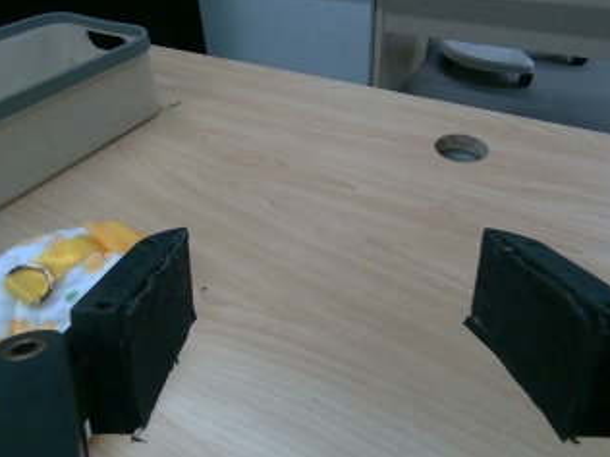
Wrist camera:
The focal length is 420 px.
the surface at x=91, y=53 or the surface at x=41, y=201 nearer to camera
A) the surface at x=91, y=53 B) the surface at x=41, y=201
B) the surface at x=41, y=201
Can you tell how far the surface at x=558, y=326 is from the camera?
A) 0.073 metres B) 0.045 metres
A) 0.073 metres
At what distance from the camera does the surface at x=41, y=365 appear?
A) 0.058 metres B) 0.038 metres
A) 0.058 metres
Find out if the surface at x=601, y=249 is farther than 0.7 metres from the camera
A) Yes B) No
B) No
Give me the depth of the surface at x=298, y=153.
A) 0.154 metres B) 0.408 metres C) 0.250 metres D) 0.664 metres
B) 0.408 metres
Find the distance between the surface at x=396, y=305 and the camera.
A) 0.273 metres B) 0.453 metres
A) 0.273 metres
